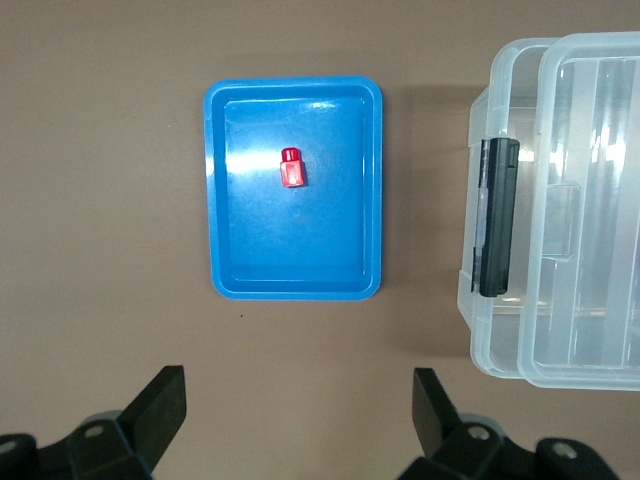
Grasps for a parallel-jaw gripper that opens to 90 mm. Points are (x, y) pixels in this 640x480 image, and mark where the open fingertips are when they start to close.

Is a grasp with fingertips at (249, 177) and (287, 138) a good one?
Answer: No

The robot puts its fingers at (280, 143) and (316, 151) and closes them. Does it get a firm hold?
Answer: No

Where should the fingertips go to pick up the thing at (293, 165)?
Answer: [[275, 170], [309, 164]]

